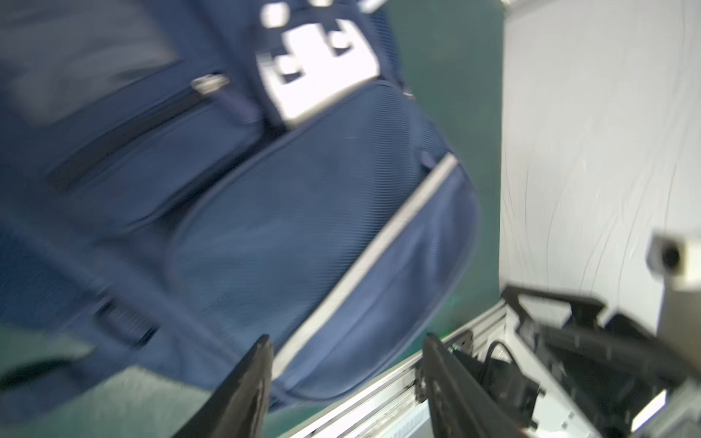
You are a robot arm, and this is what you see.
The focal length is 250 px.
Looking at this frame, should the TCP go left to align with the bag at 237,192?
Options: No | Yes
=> Yes
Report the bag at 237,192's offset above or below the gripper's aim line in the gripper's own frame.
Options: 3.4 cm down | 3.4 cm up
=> 3.4 cm up
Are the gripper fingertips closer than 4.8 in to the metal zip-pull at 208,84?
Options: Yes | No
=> No
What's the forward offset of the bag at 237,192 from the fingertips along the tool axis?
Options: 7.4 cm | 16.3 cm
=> 7.4 cm
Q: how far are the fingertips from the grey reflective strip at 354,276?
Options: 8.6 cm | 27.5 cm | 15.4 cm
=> 8.6 cm
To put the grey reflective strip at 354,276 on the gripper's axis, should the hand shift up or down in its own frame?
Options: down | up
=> down
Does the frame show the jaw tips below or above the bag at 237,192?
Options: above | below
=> below
